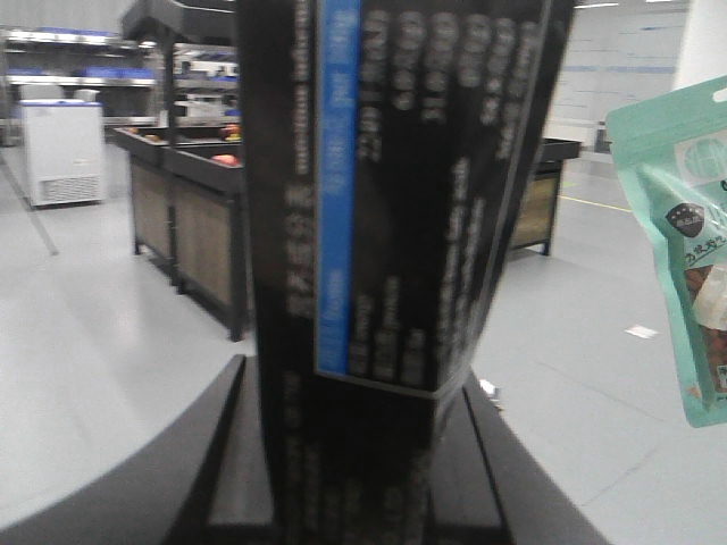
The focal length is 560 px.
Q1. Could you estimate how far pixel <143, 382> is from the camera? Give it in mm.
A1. ~1964 mm

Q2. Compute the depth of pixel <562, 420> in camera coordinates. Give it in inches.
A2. ~75.9 in

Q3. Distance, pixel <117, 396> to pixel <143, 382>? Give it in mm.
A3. ~111 mm

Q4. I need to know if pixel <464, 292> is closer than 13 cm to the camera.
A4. Yes

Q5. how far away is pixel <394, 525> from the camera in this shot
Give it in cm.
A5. ~7.5 cm

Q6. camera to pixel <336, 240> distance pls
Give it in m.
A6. ~0.064 m

